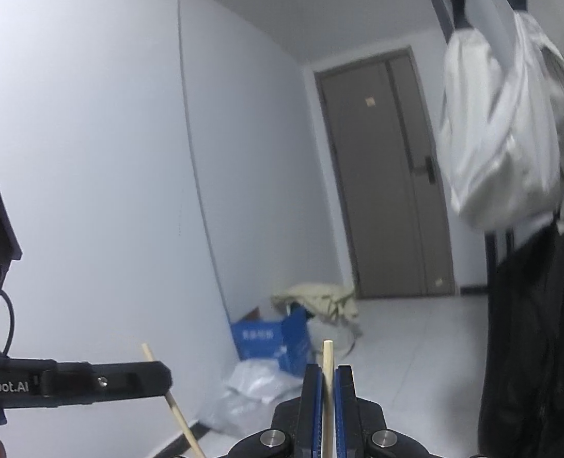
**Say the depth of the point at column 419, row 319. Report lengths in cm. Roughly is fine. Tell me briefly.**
Looking through the camera, the point at column 419, row 319 is about 189 centimetres away.

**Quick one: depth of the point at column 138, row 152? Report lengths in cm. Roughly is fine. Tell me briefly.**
The distance from the camera to the point at column 138, row 152 is 119 centimetres.

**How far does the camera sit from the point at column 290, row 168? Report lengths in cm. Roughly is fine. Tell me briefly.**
In this image, the depth of the point at column 290, row 168 is roughly 214 centimetres.

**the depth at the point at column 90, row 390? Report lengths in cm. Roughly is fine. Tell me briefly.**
Looking through the camera, the point at column 90, row 390 is about 15 centimetres away.

